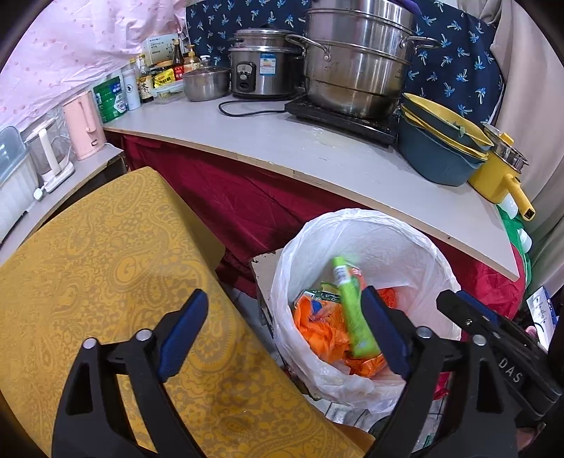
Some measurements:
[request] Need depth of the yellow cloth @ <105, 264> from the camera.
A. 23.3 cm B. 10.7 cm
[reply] A
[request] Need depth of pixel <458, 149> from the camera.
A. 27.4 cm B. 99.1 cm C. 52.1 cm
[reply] A
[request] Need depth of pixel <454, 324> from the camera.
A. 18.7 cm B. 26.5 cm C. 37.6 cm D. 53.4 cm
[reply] A
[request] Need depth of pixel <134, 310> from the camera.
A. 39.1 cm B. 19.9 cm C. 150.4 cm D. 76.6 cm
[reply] B
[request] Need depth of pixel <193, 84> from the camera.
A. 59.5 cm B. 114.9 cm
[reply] A
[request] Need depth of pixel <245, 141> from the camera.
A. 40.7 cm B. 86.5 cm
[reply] A
